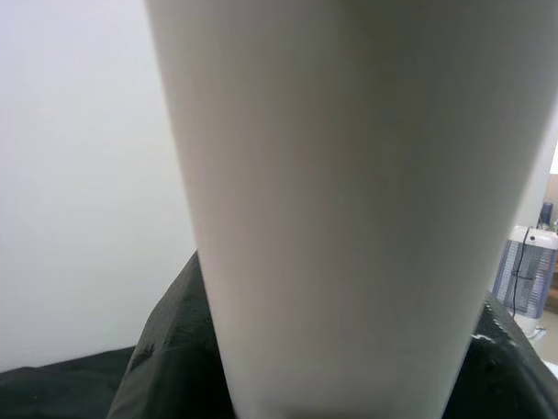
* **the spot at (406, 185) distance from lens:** 0.05 m
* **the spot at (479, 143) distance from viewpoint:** 0.05 m
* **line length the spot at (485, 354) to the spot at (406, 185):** 0.04 m
